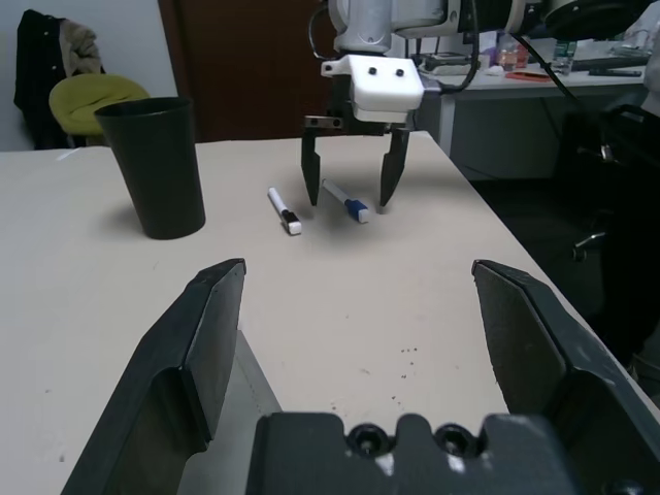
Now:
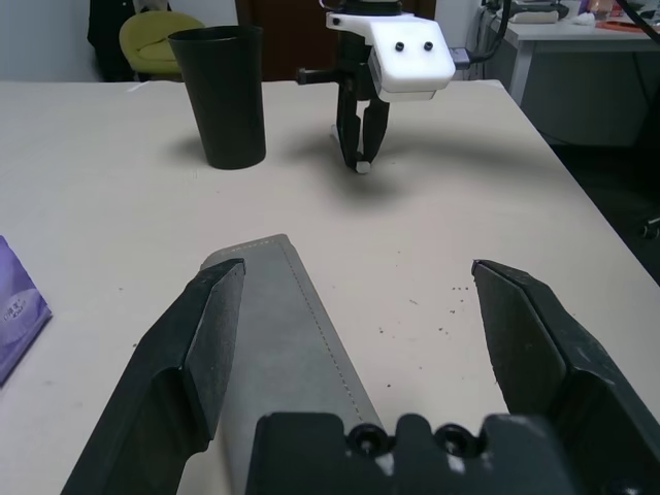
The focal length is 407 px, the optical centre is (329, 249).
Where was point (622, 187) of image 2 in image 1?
[549, 215]
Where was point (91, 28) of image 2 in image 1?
[18, 92]
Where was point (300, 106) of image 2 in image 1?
[239, 167]
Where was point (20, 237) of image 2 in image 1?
out of view
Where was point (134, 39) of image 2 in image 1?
[66, 102]
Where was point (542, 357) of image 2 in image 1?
on the gripper
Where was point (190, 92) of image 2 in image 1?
[121, 166]
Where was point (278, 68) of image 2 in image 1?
[218, 124]
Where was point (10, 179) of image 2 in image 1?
out of view
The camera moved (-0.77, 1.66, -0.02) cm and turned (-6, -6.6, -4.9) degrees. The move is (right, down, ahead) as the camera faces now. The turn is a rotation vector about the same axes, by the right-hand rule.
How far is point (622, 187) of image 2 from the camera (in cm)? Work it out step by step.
Same point in image 1: (549, 215)
Lens distortion: small
Corrected for the turn = (549, 215) rotated by (6, 6.6, 4.9) degrees = (621, 190)
Parallax in y = 190 − 187 = 3 px, too small to triangulate
Depth by eye ≈ 179.4 cm
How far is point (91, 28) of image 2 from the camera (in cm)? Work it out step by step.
Same point in image 1: (18, 92)
Lens distortion: small
Corrected for the turn = (18, 92) rotated by (6, 6.6, 4.9) degrees = (89, 31)
Parallax in y = 31 − 28 = 3 px, too small to triangulate
Depth by eye ≈ 172.9 cm
